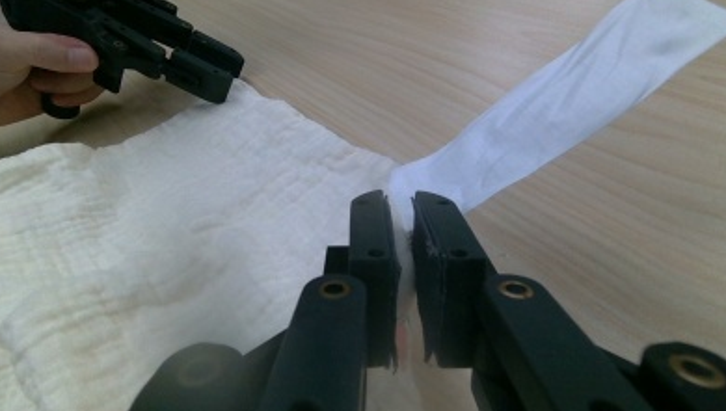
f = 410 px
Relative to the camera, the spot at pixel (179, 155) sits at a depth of 25.7 cm.
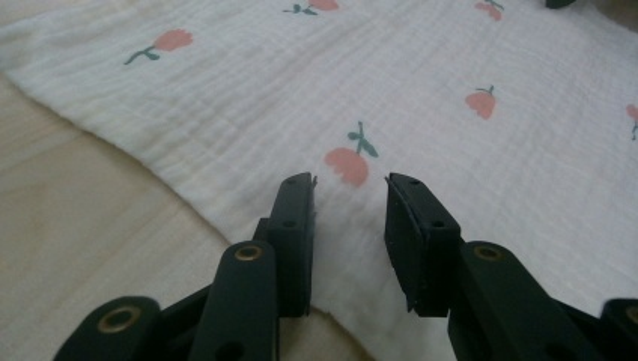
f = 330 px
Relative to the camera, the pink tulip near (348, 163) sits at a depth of 12.9 cm.
